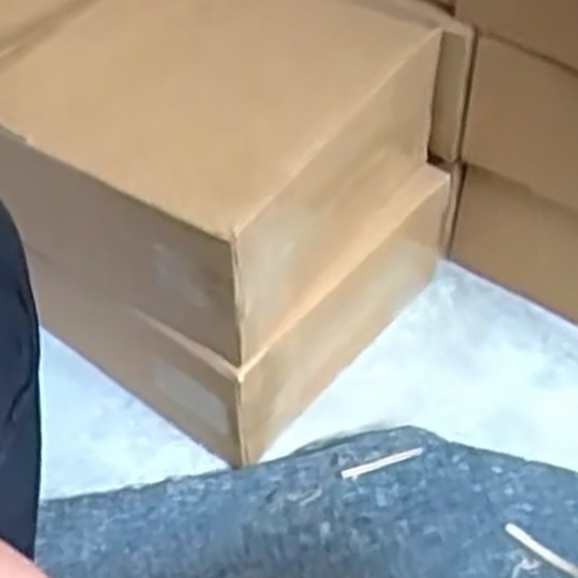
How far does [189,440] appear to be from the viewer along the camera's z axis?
0.788 metres

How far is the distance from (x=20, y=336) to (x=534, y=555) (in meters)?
0.445

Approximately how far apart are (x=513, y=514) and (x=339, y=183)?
10.03 inches

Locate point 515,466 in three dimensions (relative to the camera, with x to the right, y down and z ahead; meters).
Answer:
(0.158, 0.123, 0.738)

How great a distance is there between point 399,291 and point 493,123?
153 millimetres

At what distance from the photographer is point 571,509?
2.368 feet

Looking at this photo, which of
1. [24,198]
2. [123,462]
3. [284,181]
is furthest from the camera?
[123,462]

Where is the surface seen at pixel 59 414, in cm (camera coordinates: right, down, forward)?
(-18.0, 9.8, 80.3)

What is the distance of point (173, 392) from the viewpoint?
779mm

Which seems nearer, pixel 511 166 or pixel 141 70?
pixel 141 70

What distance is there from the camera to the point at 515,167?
0.810 meters

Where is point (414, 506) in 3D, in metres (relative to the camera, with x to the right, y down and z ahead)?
(0.086, 0.150, 0.727)

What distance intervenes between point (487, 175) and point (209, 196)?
30.3cm

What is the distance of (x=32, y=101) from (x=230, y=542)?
335 millimetres

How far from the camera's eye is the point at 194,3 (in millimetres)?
752

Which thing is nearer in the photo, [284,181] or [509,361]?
[284,181]

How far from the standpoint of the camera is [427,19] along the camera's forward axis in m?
0.721

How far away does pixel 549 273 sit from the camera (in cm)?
87.0

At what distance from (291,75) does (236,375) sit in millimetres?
209

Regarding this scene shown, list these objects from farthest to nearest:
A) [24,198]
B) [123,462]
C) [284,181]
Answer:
[123,462] → [24,198] → [284,181]

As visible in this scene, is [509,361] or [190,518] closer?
[190,518]

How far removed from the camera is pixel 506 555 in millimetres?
717

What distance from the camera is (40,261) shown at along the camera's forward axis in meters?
0.752
